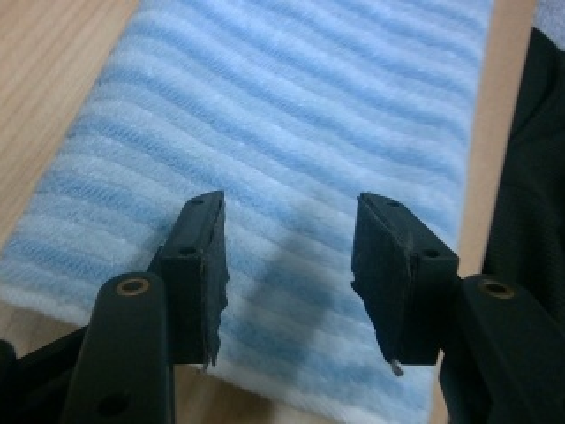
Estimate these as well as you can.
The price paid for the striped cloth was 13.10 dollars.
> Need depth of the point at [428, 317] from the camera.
The distance between the lens and the point at [428, 317] is 7.8 cm.
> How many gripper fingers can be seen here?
There are two gripper fingers in view.
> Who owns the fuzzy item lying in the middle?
I can't tell from the photo who owns it.
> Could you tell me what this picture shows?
A blue and white striped cloth lies on a light wood-look surface between two black gripper fingers, with some dark fabric off to the right.
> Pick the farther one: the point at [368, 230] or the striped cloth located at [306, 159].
Of the pair the point at [368, 230] and the striped cloth located at [306, 159], the one farther out is the striped cloth located at [306, 159].
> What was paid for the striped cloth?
The striped cloth cost 13.10 dollars.
